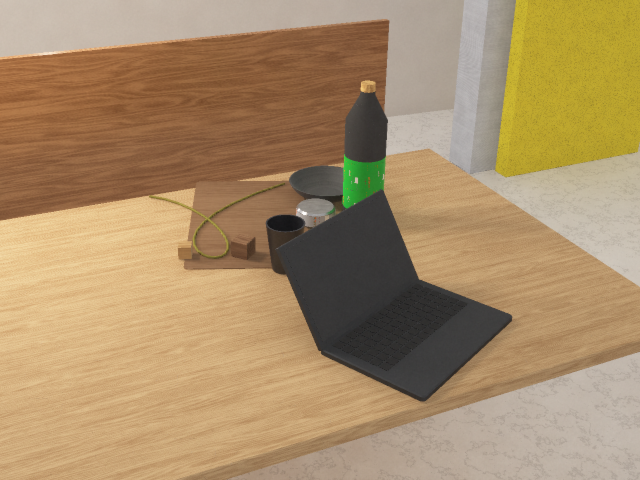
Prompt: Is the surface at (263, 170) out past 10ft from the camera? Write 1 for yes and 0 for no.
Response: 0

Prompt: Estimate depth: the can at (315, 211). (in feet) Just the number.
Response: 6.0

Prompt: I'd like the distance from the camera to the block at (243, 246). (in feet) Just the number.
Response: 5.6

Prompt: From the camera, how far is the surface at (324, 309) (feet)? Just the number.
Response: 4.8

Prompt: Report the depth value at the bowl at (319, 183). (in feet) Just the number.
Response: 6.7

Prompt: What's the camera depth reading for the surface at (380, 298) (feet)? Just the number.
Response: 5.1

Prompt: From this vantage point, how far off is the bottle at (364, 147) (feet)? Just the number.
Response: 5.8

